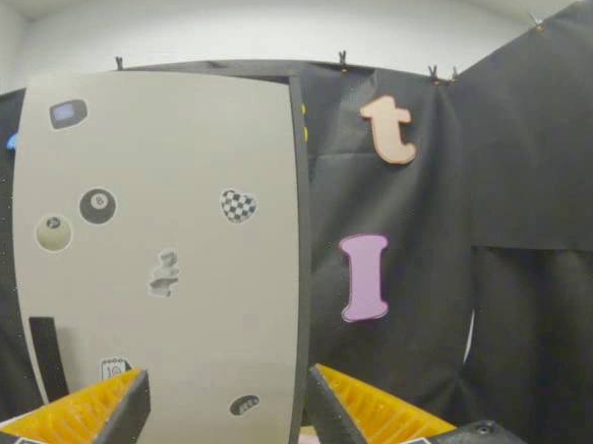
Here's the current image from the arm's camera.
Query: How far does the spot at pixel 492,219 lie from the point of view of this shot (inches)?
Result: 37.6 inches.
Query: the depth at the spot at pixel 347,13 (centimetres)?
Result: 118.1 centimetres.
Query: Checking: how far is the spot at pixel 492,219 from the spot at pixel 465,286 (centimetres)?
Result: 27.7 centimetres.
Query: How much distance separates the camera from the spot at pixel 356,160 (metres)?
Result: 1.021 metres.
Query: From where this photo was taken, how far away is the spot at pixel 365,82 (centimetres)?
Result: 107.1 centimetres.
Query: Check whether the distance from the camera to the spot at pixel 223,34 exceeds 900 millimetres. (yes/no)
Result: Yes.
